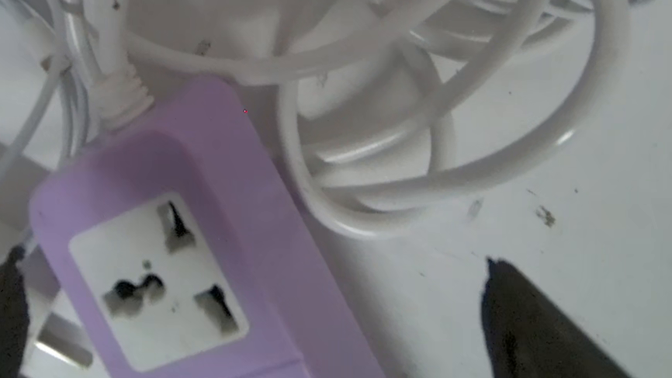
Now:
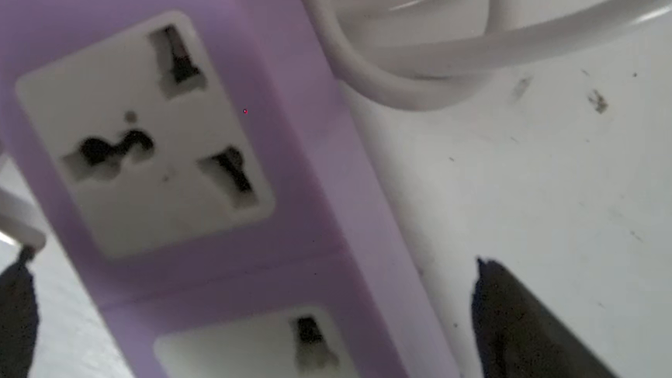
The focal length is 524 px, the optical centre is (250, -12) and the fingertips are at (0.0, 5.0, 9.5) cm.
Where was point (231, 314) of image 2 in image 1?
out of view
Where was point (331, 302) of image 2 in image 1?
out of view
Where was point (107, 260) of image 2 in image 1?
[135, 372]
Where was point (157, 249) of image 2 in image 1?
[170, 363]
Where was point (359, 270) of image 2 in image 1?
[308, 373]
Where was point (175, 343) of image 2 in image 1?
out of view
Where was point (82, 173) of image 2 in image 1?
[116, 306]
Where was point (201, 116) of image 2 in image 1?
[193, 264]
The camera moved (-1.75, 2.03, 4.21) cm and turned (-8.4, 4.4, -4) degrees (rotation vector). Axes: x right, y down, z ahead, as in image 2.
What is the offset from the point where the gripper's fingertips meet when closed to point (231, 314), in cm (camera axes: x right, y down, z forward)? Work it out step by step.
Match in image 1: out of view, so can't triangulate
Estimated depth: about 8.8 cm
Right of the camera: about -0.3 cm
Down from the camera: about 5.1 cm
From the fingertips = (right, down, depth) - fingertips = (-0.3, 5.1, 8.8) - (0.0, 5.0, 9.5) = (-0.3, 0.1, -0.7) cm
Is that point where the fingertips would close? yes
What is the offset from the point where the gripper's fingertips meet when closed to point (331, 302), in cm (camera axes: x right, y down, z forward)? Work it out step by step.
Match in image 1: out of view, so can't triangulate
Estimated depth: about 8.3 cm
Right of the camera: about 1.3 cm
Down from the camera: about 4.7 cm
From the fingertips = (right, down, depth) - fingertips = (1.3, 4.7, 8.3) - (0.0, 5.0, 9.5) = (1.3, -0.3, -1.2) cm
Is that point where the fingertips would close? yes
